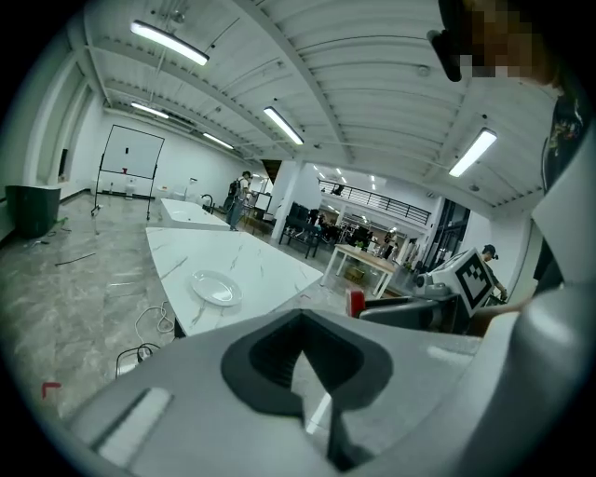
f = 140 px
(1) the depth at pixel x=405, y=145? No need to be exact.
Solution: approx. 1.9 m
(2) Taking depth into account, what's the distance between pixel x=287, y=148 and pixel x=223, y=196? No need to be exact.
Solution: approx. 3.2 m
(3) the depth at pixel x=282, y=112? No need to be exact.
Solution: approx. 2.3 m
(4) Can you tell if pixel x=224, y=267 is more than 0.2 m away from the camera? Reply YES or NO.
Solution: YES
